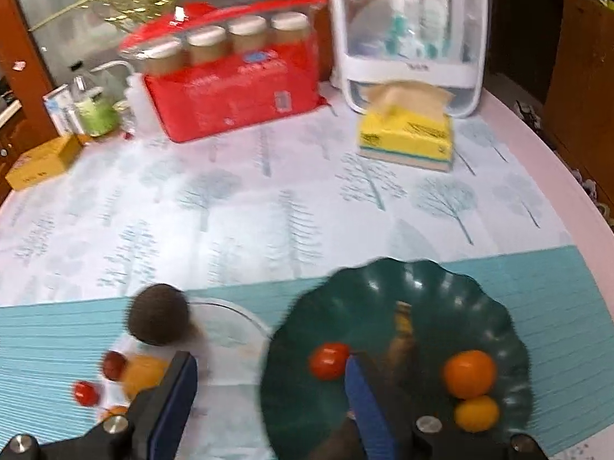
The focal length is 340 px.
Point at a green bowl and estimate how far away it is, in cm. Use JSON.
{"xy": [456, 317], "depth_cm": 28.0}
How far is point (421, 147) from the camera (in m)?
0.401
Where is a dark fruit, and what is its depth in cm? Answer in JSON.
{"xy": [160, 310], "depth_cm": 29.1}
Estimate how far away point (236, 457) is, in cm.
25.3
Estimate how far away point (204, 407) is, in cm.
28.4
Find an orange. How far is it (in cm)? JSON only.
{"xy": [471, 372], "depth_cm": 22.3}
